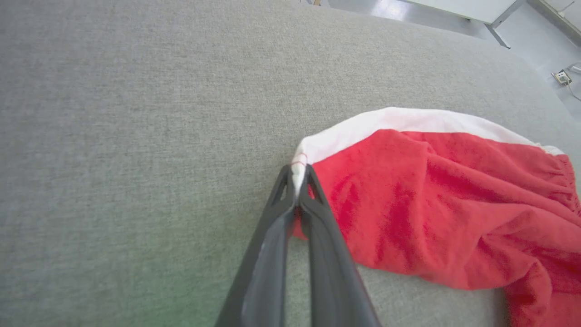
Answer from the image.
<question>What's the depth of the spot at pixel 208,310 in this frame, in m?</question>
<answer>0.095 m</answer>
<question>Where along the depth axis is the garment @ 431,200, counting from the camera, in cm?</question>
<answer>14.1 cm</answer>
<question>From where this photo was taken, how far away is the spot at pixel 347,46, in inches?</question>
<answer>8.4 in</answer>
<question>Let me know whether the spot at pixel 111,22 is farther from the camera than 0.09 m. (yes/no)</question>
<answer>Yes</answer>
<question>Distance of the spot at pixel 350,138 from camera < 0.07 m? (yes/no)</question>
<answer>No</answer>
